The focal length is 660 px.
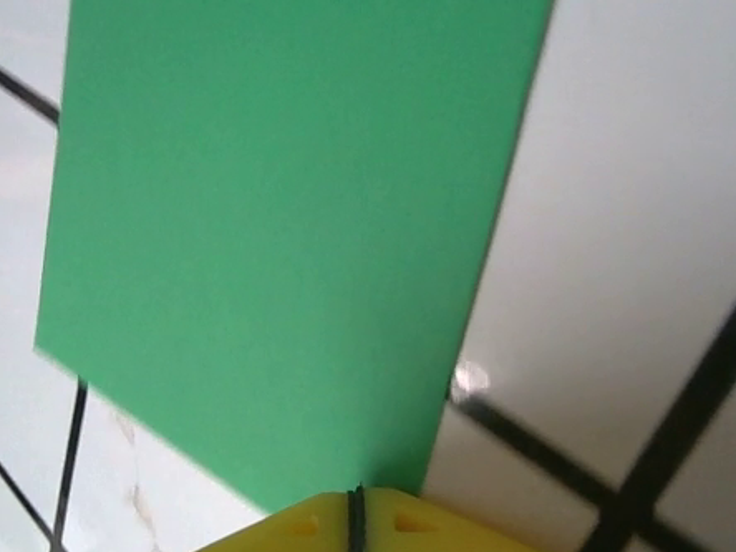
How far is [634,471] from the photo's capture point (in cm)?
7.2

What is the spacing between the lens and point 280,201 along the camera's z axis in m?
0.098

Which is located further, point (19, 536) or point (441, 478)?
point (19, 536)

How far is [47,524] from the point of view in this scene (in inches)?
6.26

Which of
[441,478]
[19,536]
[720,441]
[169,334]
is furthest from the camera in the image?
[19,536]

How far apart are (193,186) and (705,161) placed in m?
0.077

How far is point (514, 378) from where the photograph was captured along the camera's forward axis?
0.260 feet

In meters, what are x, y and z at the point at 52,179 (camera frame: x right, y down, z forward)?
(-0.067, -0.020, 0.136)

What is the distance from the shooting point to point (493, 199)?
3.08 inches

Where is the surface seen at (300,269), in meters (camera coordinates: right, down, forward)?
(-0.010, -0.001, 0.098)

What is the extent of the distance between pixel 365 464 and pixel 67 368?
82mm

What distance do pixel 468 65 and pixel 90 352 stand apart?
100mm

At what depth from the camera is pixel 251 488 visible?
4.36 inches

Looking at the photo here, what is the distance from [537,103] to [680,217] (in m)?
0.020

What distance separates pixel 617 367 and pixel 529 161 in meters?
0.025

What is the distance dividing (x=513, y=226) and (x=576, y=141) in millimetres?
12

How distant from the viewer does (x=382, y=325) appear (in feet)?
0.296

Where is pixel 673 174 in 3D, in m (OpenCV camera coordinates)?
(0.031, -0.010, 0.066)

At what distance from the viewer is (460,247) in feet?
0.267

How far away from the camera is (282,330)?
0.103 meters

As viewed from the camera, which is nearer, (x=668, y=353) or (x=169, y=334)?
(x=668, y=353)

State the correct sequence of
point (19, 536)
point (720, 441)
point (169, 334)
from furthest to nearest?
point (19, 536)
point (169, 334)
point (720, 441)
